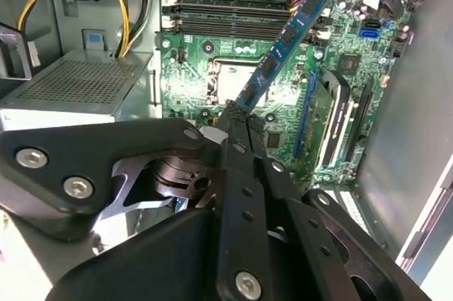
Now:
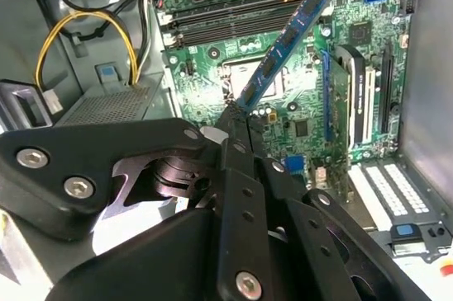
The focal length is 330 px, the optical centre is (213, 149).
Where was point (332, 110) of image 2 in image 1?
[307, 130]
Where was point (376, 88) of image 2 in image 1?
[350, 118]
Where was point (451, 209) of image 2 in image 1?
[393, 243]
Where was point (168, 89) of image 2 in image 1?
[153, 71]
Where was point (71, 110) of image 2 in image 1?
[49, 69]
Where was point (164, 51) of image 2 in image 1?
[159, 33]
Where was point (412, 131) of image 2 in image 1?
[372, 165]
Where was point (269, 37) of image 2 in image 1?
[264, 45]
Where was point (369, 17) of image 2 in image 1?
[360, 51]
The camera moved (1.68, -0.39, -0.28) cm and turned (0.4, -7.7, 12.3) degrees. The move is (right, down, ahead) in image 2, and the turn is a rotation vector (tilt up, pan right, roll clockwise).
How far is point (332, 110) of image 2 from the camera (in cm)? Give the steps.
Same point in image 1: (307, 130)
Lens distortion: small
Corrected for the turn = (307, 130) rotated by (-0.4, 7.7, -12.3) degrees = (350, 106)
Parallax in x = 350 - 332 = 18 px
Pixels from centre = 350 - 213 = 137 px
Depth = (focal length × move right - pixels from centre × move ahead) / parallax = (330 × 1.68 - 137 × (-0.28)) / 18 = (554.4 - (-38.36)) / 18 = 592.76 / 18 = 32.9 cm
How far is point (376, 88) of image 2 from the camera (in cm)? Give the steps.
Same point in image 1: (350, 118)
Lens distortion: small
Corrected for the turn = (350, 118) rotated by (-0.4, 7.7, -12.3) degrees = (394, 83)
Parallax in x = 394 - 376 = 18 px
Pixels from centre = 394 - 213 = 181 px
Depth = (focal length × move right - pixels from centre × move ahead) / parallax = (330 × 1.68 - 181 × (-0.28)) / 18 = (554.4 - (-50.68)) / 18 = 605.08 / 18 = 33.6 cm
